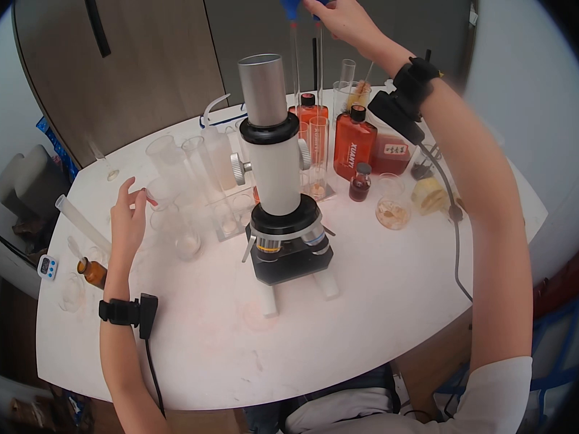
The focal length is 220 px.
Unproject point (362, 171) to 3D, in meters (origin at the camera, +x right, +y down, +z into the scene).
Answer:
(0.124, -0.076, 0.356)

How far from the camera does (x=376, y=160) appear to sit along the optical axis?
0.429 meters

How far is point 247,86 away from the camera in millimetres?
109

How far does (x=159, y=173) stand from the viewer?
34.1 centimetres

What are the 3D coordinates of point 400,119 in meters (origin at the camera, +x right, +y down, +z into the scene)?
(0.121, -0.105, 0.203)

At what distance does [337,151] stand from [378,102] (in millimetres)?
201

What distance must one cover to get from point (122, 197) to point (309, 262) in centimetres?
27.5

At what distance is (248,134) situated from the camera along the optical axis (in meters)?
0.130

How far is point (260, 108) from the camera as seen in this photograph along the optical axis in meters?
0.118

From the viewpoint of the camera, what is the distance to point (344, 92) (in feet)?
1.450

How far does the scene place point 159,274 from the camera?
330mm

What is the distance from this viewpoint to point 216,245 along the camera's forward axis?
1.177 feet

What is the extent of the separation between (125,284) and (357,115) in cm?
43.9

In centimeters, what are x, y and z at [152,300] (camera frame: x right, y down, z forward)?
(-20.1, 12.5, 26.6)

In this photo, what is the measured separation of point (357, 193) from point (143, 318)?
414mm

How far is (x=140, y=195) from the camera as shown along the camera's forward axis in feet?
0.920
